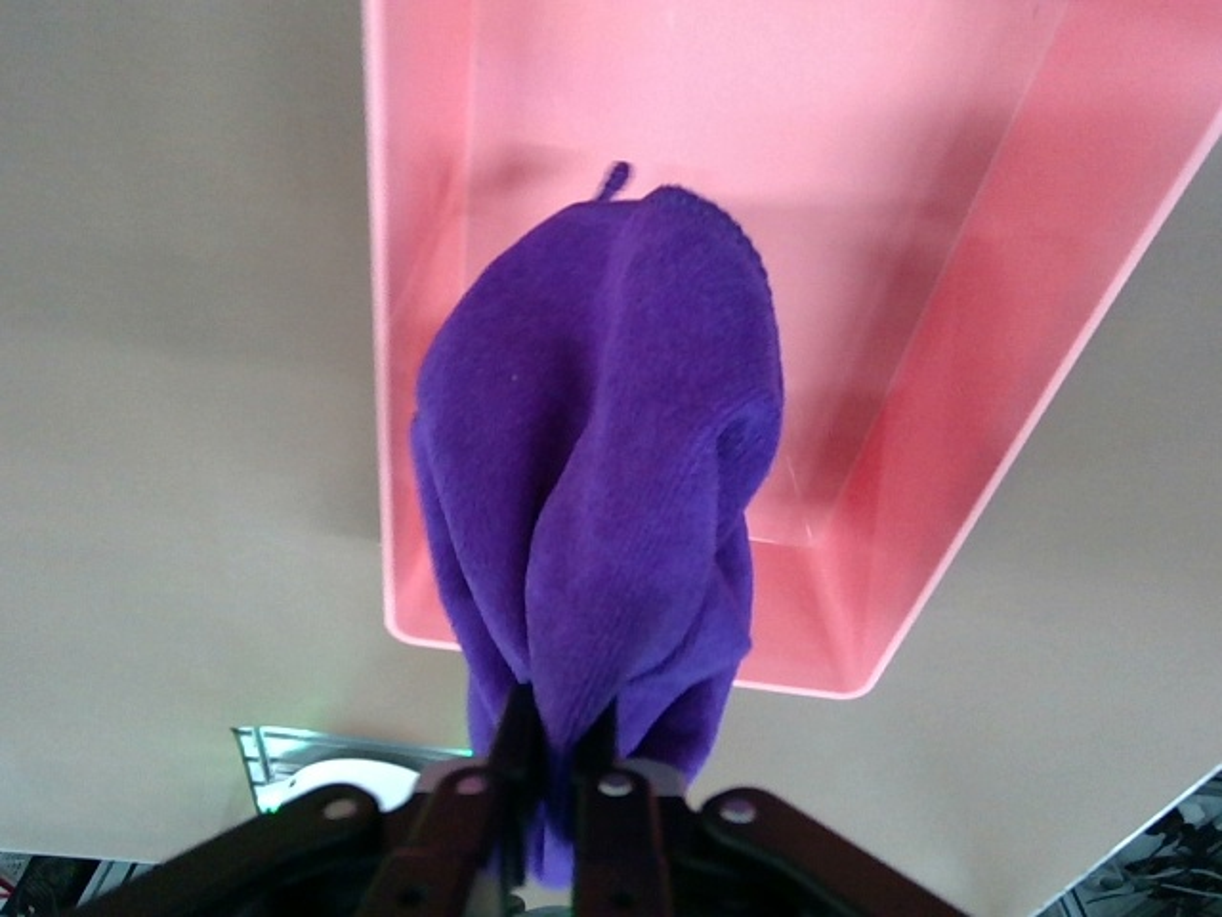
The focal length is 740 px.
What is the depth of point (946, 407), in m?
0.328
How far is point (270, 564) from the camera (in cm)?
47.1
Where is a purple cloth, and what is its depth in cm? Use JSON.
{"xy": [602, 488], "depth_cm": 13.7}
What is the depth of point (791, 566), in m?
0.436
